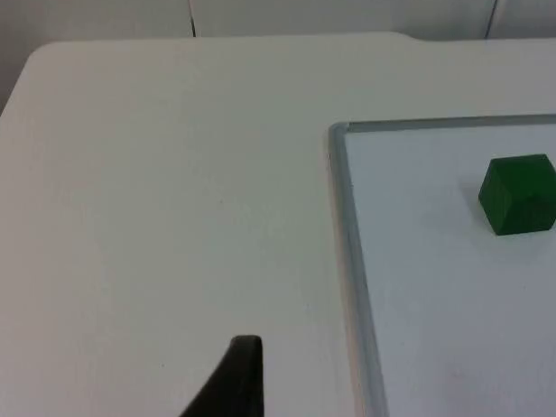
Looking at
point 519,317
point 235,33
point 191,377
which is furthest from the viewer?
point 235,33

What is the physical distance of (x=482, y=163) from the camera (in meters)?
0.56

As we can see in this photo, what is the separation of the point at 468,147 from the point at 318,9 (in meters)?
0.28

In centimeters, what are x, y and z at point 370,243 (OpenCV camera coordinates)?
(8.3, 3.1, 49.6)

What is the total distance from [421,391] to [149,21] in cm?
56.5

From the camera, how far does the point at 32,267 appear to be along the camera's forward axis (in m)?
0.48

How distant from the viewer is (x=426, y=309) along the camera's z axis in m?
0.45

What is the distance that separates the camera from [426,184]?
0.55m

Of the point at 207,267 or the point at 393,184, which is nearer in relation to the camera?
the point at 207,267

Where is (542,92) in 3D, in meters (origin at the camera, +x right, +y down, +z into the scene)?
(0.303, -0.133, 0.645)

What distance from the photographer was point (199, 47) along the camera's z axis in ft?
2.38

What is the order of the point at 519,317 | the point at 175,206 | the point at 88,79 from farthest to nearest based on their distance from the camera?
the point at 88,79 → the point at 175,206 → the point at 519,317

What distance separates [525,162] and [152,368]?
35.3cm

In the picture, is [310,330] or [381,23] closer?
[310,330]

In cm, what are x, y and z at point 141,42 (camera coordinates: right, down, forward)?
(-17.9, -21.7, 73.5)

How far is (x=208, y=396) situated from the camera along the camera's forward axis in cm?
9.0

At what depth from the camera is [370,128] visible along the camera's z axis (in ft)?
1.98

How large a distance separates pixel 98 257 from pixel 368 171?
10.67 inches

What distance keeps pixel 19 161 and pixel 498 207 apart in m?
0.47

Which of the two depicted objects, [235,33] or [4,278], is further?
[235,33]

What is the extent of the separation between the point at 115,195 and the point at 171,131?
0.351ft

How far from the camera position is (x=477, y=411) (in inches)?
15.34

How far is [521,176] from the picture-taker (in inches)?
18.48
